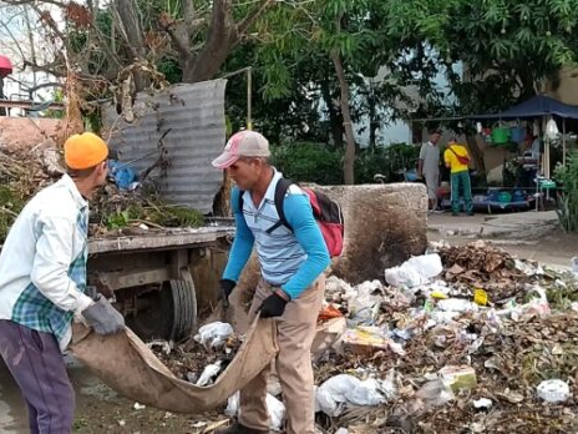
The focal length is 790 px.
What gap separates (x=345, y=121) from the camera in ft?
48.0

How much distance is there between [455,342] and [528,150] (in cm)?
1121

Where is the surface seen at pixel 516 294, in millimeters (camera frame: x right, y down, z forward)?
(1817, 623, 6391)

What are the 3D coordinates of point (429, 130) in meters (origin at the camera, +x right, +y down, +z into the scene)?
(3.24, -2.00, 18.40)

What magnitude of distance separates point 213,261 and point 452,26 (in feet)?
28.1

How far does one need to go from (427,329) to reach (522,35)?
28.3 feet

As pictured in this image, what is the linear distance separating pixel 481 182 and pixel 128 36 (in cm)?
987

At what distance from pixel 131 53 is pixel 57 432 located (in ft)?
21.7

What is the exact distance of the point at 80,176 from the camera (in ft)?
10.5

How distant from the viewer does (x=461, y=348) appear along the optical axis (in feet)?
16.7

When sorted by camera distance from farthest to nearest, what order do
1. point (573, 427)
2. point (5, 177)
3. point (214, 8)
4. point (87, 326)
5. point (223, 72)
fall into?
point (223, 72), point (214, 8), point (5, 177), point (573, 427), point (87, 326)

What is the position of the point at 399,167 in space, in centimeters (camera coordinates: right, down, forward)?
(251, -112, 1813)

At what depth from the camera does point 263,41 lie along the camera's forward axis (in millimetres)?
10315

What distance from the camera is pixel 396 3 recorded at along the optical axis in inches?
510

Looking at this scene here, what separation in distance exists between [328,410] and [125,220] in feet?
6.51

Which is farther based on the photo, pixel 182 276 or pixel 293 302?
pixel 182 276

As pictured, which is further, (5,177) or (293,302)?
(5,177)

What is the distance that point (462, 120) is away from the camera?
55.3ft

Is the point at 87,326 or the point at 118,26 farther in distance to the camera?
the point at 118,26

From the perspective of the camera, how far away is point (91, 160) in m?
3.18

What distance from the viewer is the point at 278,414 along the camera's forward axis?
436 centimetres

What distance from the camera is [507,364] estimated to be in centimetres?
475

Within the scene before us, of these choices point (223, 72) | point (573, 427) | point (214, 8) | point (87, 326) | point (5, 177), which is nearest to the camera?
point (87, 326)
